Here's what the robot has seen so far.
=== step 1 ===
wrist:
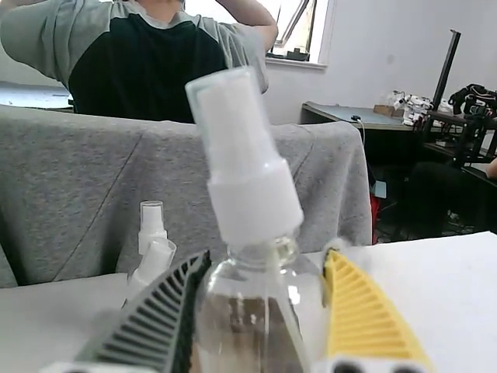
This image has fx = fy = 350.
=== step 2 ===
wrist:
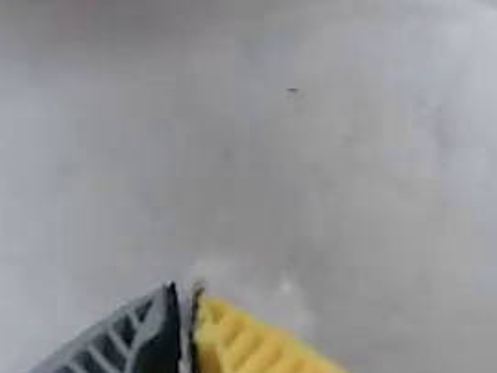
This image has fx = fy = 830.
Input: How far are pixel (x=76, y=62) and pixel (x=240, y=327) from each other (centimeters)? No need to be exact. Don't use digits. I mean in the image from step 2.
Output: Fifteen centimetres.
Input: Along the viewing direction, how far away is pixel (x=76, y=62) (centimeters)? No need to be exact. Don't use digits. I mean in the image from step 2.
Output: Twenty-six centimetres.
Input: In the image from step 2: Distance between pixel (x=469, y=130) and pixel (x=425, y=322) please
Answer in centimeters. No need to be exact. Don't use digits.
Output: Five centimetres.
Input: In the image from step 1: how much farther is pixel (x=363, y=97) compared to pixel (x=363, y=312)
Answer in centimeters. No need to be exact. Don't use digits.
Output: Two hundred sixty-six centimetres.
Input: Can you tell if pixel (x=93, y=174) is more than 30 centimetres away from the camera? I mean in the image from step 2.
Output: No.
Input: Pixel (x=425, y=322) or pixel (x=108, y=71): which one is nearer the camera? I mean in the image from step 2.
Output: Pixel (x=425, y=322).
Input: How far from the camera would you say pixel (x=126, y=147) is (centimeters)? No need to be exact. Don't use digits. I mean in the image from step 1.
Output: Thirty-seven centimetres.
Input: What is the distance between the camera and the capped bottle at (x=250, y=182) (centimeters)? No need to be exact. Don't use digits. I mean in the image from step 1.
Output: Nine centimetres.
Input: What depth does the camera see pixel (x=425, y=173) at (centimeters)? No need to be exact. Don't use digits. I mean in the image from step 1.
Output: One hundred fifty-three centimetres.
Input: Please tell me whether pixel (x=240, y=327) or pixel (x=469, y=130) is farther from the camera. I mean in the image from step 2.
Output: Pixel (x=469, y=130).
